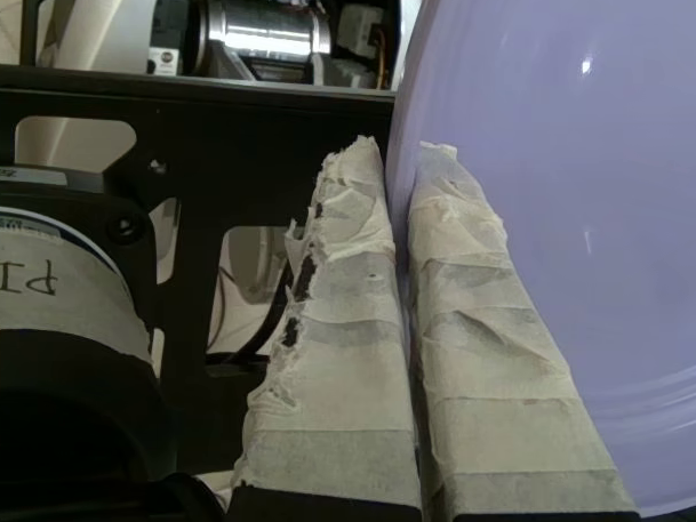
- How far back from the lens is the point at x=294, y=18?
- Approximately 0.891 m.
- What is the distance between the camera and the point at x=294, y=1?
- Approximately 0.876 m.
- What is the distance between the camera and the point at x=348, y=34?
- Approximately 0.922 m.
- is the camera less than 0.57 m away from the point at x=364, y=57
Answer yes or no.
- No.
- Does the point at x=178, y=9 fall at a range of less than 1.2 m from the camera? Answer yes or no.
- Yes.
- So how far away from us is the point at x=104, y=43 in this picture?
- Approximately 0.793 m.
